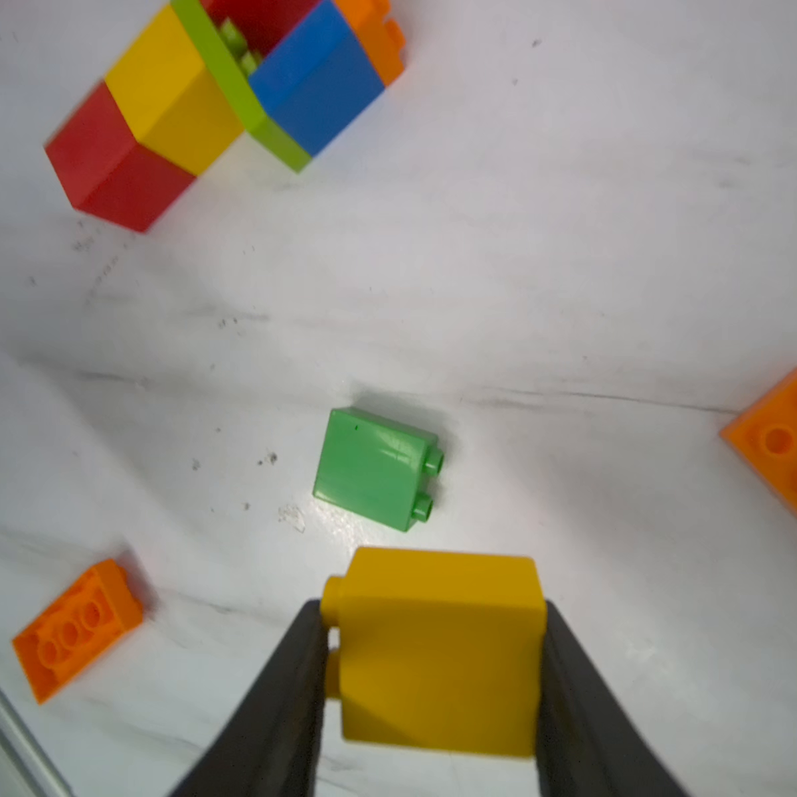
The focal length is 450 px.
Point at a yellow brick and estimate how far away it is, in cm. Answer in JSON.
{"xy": [161, 84], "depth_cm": 16.3}
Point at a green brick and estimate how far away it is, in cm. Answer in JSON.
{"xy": [378, 460], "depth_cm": 15.9}
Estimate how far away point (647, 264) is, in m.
0.149
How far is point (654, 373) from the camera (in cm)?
14.9
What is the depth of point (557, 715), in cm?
7.5
